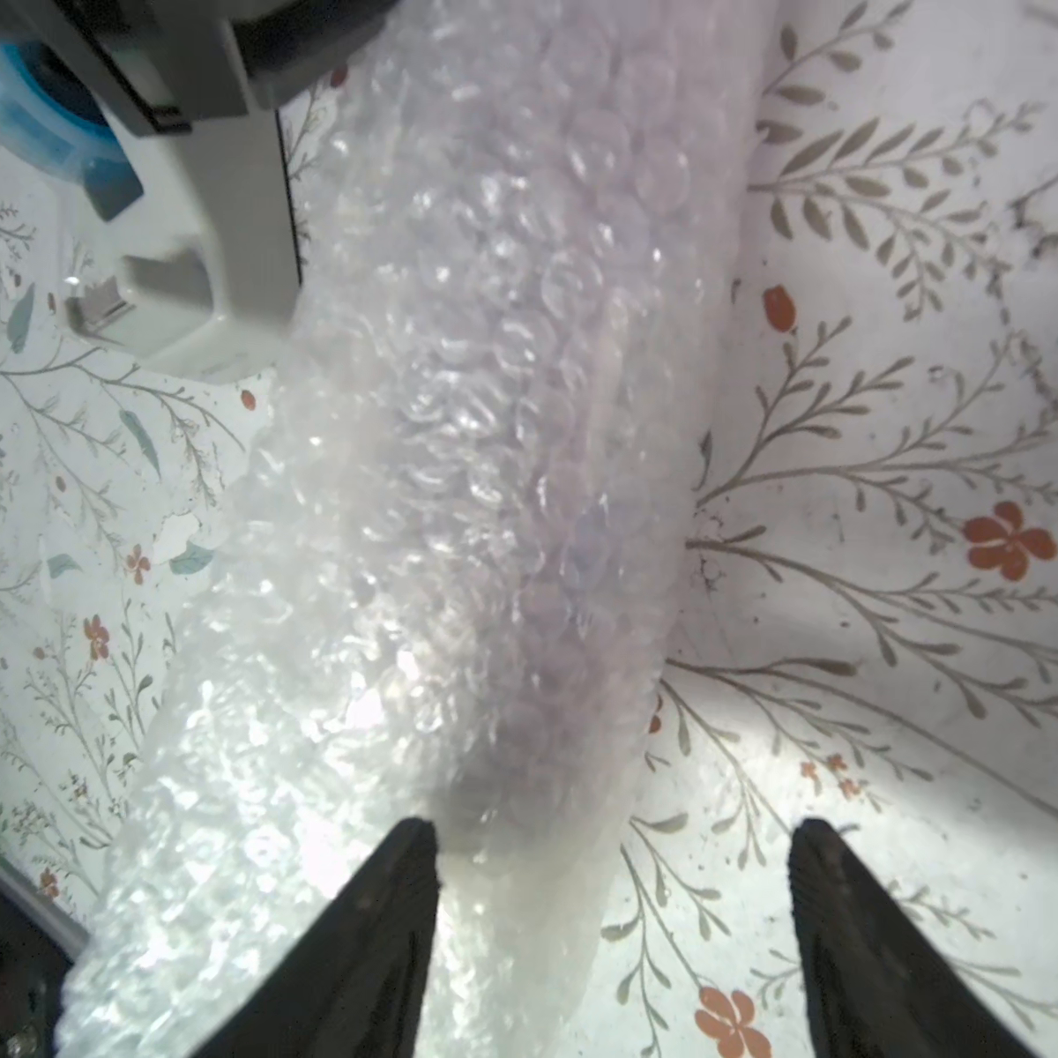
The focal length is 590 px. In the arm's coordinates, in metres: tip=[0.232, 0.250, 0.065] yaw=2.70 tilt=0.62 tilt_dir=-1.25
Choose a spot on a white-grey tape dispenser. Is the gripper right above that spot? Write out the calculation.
White-grey tape dispenser: pixel (184, 276)
Where the gripper would land: (709, 741)
Error right in the image ≈ -0.139 m
Error up in the image ≈ 0.109 m
Image right, in the arm's axes = (cos(yaw), sin(yaw)) = (cos(2.70), sin(2.70)) = (-0.904, 0.427)
Image up, in the arm's axes = (-sin(yaw), cos(yaw)) = (-0.427, -0.904)
Move = error right · image right + error up · image up = -0.139 · (-0.904, 0.427) + 0.109 · (-0.427, -0.904) = (0.079, -0.158) m
Target = tip + move = (0.232, 0.250) + (0.079, -0.158) = (0.311, 0.092) m
Distance to move = √(0.079² + (-0.158)²) = 0.177 m
Lined up (within 0.02 m)? 0.177 ≥ 0.02, so no
